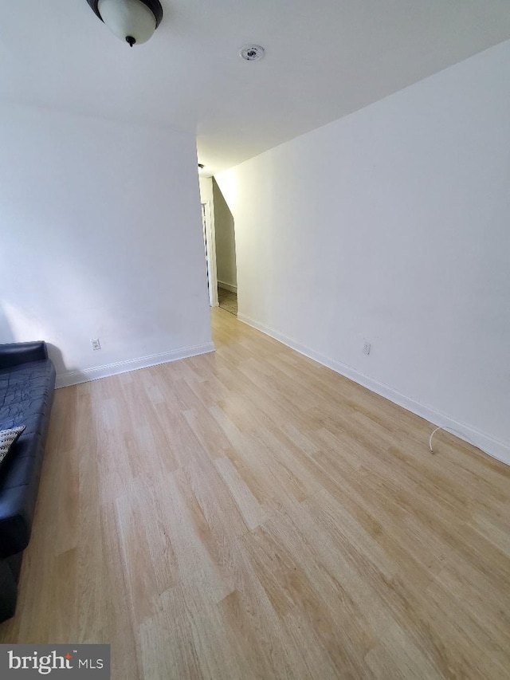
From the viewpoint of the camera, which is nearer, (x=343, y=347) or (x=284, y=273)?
(x=343, y=347)

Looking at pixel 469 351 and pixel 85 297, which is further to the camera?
pixel 85 297

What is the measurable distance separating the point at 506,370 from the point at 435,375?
41 cm

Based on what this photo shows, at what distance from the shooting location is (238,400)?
93.0 inches

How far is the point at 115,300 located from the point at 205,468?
1.93 m

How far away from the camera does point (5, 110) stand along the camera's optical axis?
2.00 m

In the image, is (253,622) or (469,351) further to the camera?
(469,351)

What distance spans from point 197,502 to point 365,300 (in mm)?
2018

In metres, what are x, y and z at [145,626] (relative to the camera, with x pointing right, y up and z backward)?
(-0.40, -1.05, -0.99)

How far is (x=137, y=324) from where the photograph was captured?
290cm

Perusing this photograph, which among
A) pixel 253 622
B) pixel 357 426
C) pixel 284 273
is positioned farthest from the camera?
pixel 284 273

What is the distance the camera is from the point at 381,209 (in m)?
2.13

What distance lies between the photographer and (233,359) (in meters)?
3.18

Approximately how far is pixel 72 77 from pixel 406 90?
2.16m

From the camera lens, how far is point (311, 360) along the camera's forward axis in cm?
310

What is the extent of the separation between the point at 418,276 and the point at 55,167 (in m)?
2.99

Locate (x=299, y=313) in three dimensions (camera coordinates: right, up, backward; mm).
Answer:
(531, 316, -3250)

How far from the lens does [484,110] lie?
1517mm

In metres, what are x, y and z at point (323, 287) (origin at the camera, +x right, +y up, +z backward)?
(0.71, 0.55, -2.84)

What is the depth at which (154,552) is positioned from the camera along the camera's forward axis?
4.03ft

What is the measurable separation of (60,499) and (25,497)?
0.46m

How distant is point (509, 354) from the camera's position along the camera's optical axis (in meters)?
1.61

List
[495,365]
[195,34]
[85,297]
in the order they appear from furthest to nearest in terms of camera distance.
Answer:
[85,297] → [495,365] → [195,34]
